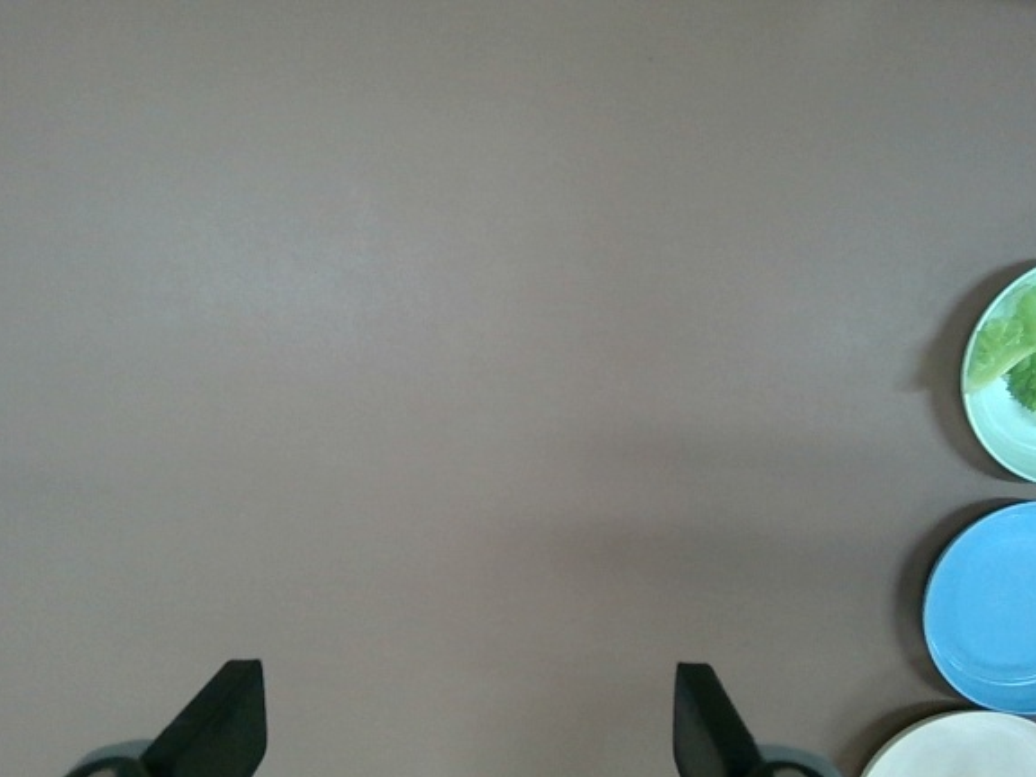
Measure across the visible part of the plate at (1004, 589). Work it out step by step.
Real span ≈ 18.8 cm
Edges: (1002, 509), (1002, 709)
Span in the image = 709 - 509 = 200 px
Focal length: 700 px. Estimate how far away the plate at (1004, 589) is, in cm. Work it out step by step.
Distance from the camera = focal length · real span / span in the image = 700 · 18.8 / 200 = 65.8 cm
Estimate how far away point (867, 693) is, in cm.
65.4
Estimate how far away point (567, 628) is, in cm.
64.5
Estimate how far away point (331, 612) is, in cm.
64.4
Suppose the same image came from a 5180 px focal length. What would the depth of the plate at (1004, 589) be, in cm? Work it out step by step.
Distance from the camera = focal length · real span / span in the image = 5180 · 18.8 / 200 = 486.9 cm
